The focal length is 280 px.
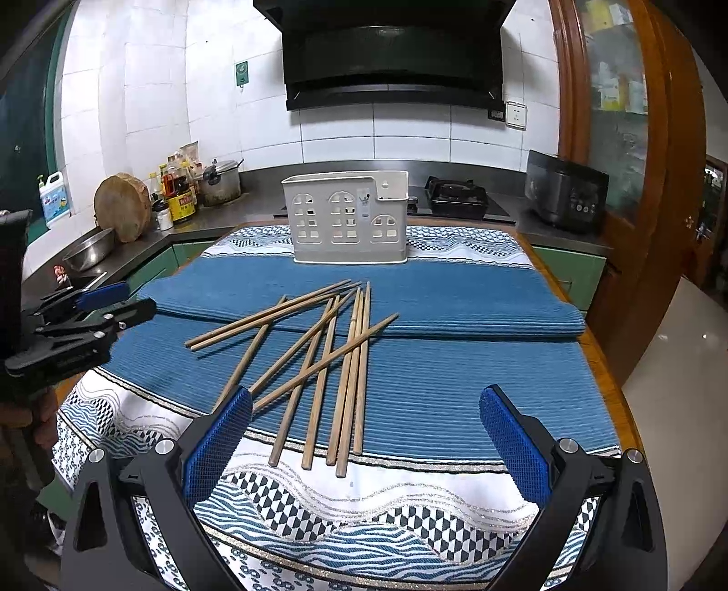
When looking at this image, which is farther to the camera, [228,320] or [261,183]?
[261,183]

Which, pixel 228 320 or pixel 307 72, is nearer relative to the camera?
pixel 228 320

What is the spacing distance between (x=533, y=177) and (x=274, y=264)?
2.827ft

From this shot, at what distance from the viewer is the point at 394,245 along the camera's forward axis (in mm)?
432

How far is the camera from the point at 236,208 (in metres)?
0.981

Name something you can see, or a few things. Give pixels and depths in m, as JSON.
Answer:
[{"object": "cloth", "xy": [454, 373], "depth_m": 0.265}, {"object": "chopsticks", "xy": [328, 350], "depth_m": 0.288}, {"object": "holder", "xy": [348, 218], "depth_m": 0.410}]

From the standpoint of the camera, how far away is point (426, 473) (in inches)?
7.22

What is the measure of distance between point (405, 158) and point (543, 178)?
0.600m

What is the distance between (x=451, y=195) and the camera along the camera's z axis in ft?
2.841

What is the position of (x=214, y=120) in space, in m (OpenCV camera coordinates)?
(-0.748, -0.956, 1.026)

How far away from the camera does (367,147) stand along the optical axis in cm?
106.8

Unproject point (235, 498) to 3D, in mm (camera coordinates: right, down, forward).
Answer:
(-99, 146, 164)

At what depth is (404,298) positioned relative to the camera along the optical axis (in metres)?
0.365

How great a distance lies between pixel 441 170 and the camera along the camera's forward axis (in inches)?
41.48

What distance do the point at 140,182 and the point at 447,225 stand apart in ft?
3.591

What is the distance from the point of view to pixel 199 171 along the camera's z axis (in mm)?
1108

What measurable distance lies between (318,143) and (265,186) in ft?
1.086

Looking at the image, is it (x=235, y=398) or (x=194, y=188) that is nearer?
(x=235, y=398)
